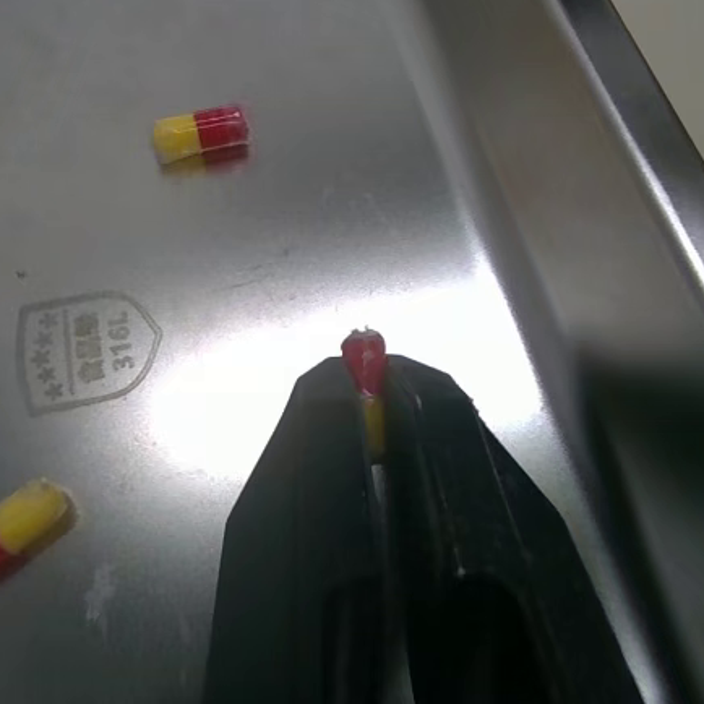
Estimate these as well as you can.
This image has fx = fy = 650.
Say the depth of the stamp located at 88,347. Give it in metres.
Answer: The depth is 0.109 metres.
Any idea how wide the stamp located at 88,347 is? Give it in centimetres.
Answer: That'd be about 2.4 centimetres.
